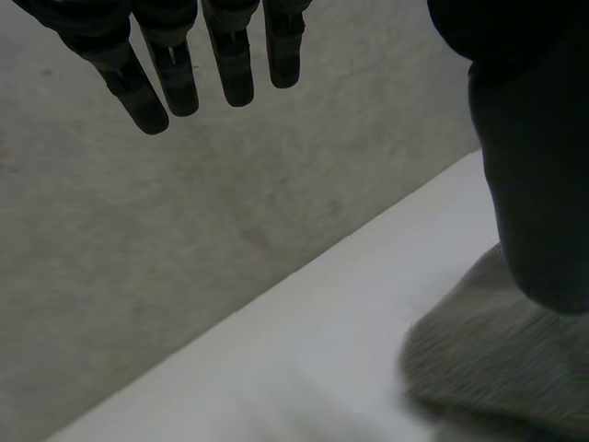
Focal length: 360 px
<question>What's the camera's distance to the surface at x=430, y=164? [centimetres] Digits only.</question>
<answer>87.9</answer>
<question>Tell me the distance from the camera to the surface at x=166, y=308. [centimetres] Digits only.</question>
<answer>61.9</answer>
<question>Is the gap between the camera and the surface at x=431, y=73 smaller than 140 cm? (Y/N)</question>
<answer>Y</answer>
<question>If I'm looking through this camera, how far away is the surface at x=260, y=253? [centimetres] Digits only.</question>
<answer>69.3</answer>
<question>Checking: how far is the surface at x=207, y=288 from my camera right now? [centimetres] Digits only.</question>
<answer>64.9</answer>
<question>Tell me if the surface at x=63, y=87 is nearer to the camera than 30 cm. (Y/N)</question>
<answer>N</answer>
<question>The surface at x=131, y=377 is how far from the camera? [centimetres] Digits only.</question>
<answer>59.2</answer>
<question>Kindly provide the distance between the surface at x=430, y=164 and the surface at x=207, y=288. [centimetres] Digits only.</question>
<answer>59.9</answer>
